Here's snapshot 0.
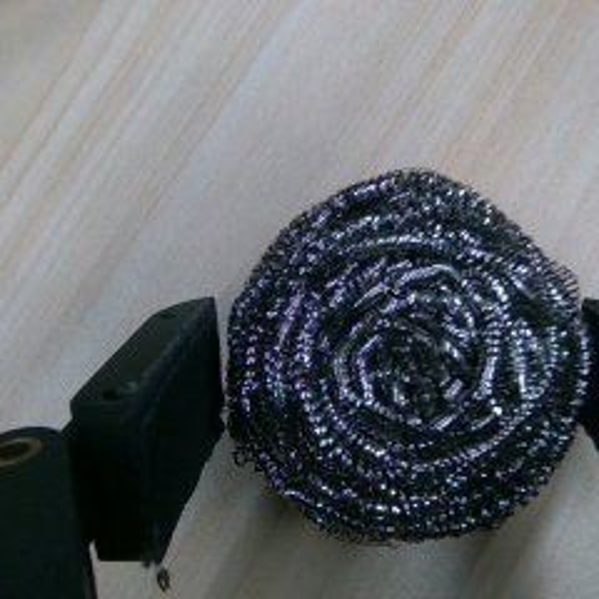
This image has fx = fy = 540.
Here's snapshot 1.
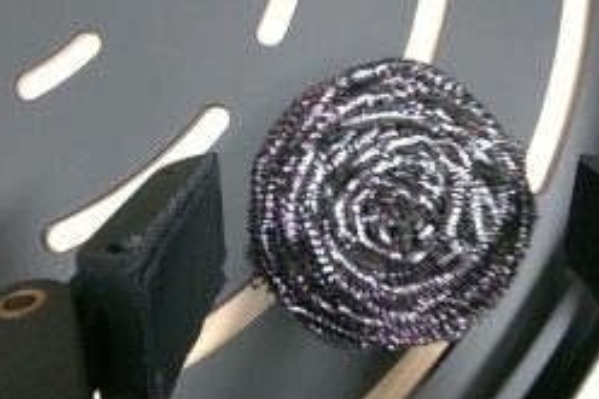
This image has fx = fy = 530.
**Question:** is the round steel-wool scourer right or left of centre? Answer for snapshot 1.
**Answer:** right

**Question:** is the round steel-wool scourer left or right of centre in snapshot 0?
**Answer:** right

